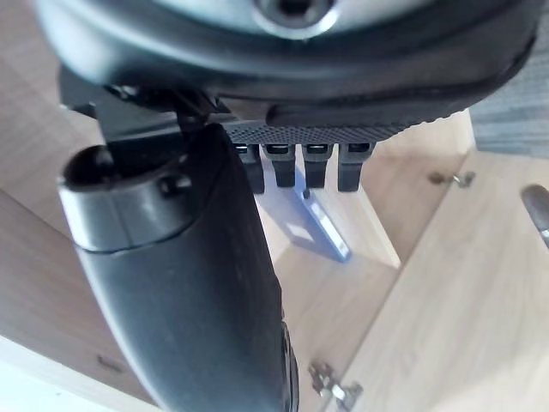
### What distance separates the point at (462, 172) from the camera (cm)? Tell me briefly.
Somewhere near 63.1 cm.

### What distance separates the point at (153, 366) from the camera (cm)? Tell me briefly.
Somewhere near 6.1 cm.

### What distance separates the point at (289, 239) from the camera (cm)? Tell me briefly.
Somewhere near 75.3 cm.

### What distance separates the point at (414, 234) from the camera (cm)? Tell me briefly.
Somewhere near 57.1 cm.

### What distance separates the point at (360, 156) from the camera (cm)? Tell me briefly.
Somewhere near 14.2 cm.

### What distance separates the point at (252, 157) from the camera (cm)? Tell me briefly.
Somewhere near 14.6 cm.

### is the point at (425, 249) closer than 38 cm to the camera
No.

